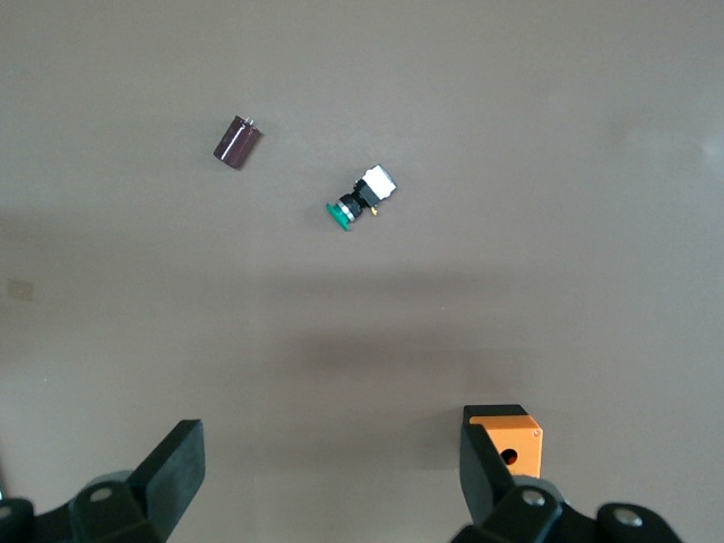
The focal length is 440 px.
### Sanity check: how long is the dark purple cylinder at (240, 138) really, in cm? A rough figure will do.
It measures roughly 6 cm.

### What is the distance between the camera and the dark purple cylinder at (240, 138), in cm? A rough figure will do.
I'd estimate 48 cm.

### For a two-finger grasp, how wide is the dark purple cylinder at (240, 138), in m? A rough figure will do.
Best guess: 0.03 m.

